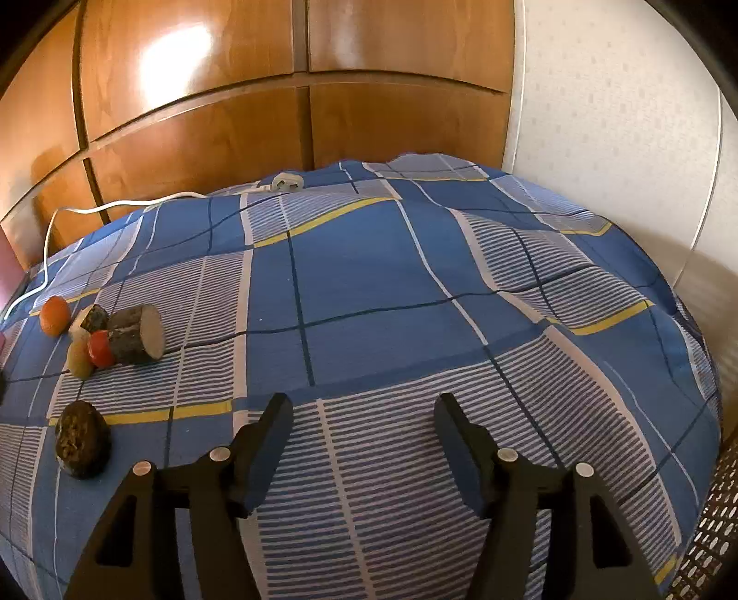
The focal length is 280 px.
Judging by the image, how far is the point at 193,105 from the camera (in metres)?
0.27

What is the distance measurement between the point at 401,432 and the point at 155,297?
205 mm

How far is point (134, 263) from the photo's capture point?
0.22m

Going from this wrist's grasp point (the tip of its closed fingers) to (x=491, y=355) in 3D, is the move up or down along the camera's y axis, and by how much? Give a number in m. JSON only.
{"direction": "up", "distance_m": 0.019}

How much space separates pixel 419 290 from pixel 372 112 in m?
0.35

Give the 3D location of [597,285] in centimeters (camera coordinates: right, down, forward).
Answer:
(17.4, -2.8, 15.6)

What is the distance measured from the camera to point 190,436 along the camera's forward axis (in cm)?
10.6

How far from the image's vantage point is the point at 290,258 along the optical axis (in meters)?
0.21

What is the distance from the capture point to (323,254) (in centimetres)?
21.0

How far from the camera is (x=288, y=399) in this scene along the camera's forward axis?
0.11 metres

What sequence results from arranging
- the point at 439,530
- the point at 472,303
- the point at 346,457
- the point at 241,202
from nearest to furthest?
the point at 439,530 < the point at 346,457 < the point at 472,303 < the point at 241,202

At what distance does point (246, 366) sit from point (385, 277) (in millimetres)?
106

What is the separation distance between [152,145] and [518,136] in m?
0.64

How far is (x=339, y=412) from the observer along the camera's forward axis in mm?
119

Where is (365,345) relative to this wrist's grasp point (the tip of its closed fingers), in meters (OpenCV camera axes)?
(0.000, -0.025, 0.019)

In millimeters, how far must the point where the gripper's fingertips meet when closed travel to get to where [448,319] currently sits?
70

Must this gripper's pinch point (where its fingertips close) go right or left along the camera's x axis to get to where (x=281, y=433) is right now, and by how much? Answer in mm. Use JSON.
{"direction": "left", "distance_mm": 31}

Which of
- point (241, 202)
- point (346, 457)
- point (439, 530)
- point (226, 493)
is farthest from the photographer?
point (241, 202)

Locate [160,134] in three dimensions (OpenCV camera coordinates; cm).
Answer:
(-30.4, -28.2, 27.2)

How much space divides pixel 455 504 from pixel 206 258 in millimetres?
242

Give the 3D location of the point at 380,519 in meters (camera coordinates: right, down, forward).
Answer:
(0.006, 0.072, 0.085)

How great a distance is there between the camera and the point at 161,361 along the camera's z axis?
0.14m

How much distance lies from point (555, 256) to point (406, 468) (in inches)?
7.01

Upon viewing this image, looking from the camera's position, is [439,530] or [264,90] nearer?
[439,530]

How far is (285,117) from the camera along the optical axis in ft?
1.07

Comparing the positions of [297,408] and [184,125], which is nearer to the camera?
[297,408]

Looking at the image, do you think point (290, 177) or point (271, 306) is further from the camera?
point (290, 177)
